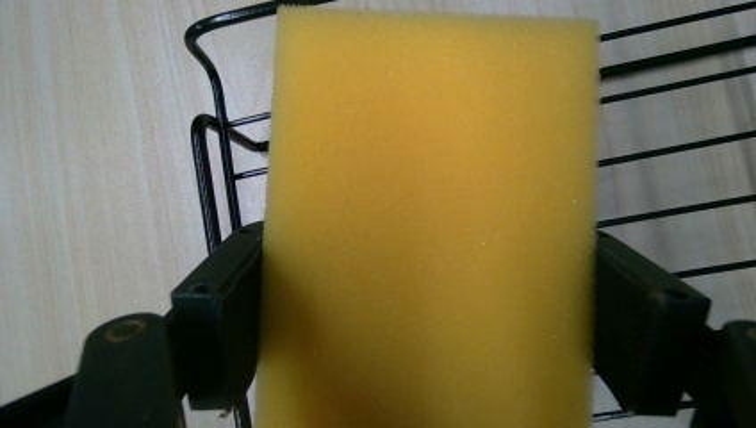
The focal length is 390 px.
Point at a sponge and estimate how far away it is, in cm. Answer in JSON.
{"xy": [428, 222], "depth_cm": 7.0}
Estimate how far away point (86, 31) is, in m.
0.168
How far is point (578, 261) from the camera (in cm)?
7.2
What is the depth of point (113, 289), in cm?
16.2
